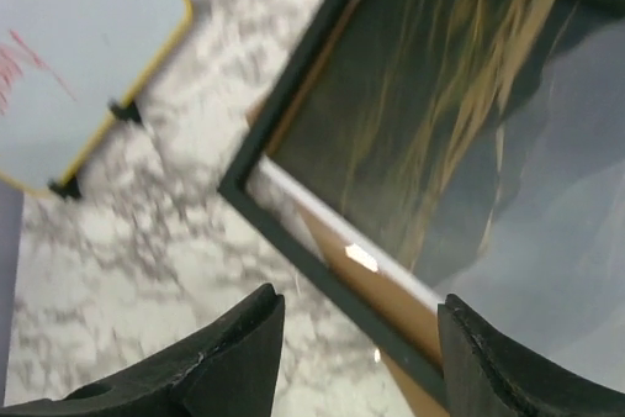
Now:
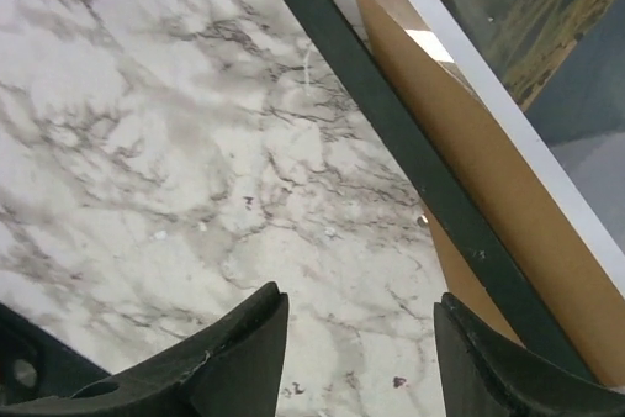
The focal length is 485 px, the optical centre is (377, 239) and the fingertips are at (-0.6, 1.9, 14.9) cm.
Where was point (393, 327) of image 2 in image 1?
out of view
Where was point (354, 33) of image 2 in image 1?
[318, 261]
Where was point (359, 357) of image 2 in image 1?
out of view
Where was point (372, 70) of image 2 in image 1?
[334, 279]
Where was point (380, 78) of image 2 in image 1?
[339, 283]
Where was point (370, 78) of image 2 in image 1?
[333, 283]
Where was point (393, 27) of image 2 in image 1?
[340, 254]
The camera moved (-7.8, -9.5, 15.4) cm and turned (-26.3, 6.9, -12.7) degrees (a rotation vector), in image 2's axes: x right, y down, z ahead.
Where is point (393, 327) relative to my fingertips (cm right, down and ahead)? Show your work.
Match in image 1: out of view, so can't triangulate
Depth ~ 30.2 cm
Right of the camera = (x - centre x) * depth / focal length = (393 - 377) * 30.2 / 485 = 1.0 cm
Down from the camera = (y - centre y) * depth / focal length = (327 - 239) * 30.2 / 485 = 5.5 cm
Offset = (right, down, depth) - fingertips = (1.0, 5.5, 30.2) - (-0.6, 1.9, 14.9) = (1.6, 3.6, 15.3) cm
If I closed now, would that point be between the fingertips? no
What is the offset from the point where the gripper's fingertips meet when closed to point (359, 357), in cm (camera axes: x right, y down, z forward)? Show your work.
Match in image 1: out of view, so can't triangulate
Depth ~ 31.7 cm
Right of the camera = (x - centre x) * depth / focal length = (359 - 377) * 31.7 / 485 = -1.2 cm
Down from the camera = (y - centre y) * depth / focal length = (357 - 239) * 31.7 / 485 = 7.7 cm
Offset = (right, down, depth) - fingertips = (-1.2, 7.7, 31.7) - (-0.6, 1.9, 14.9) = (-0.6, 5.8, 16.8) cm
If I closed now, would that point be between the fingertips? no
